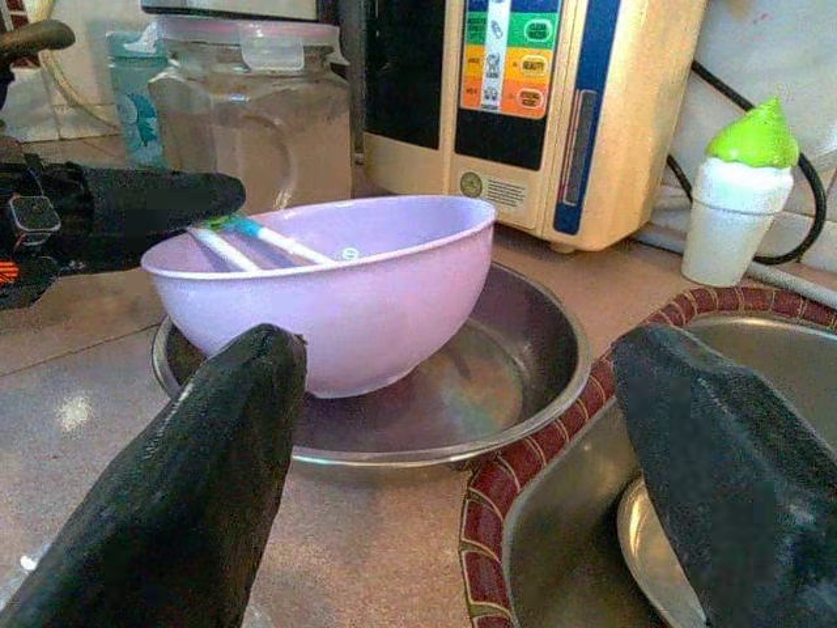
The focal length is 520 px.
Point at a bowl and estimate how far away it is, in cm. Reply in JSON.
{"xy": [332, 293], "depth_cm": 16.3}
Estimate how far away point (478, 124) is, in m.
0.36
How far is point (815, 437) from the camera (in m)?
0.06
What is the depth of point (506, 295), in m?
0.28
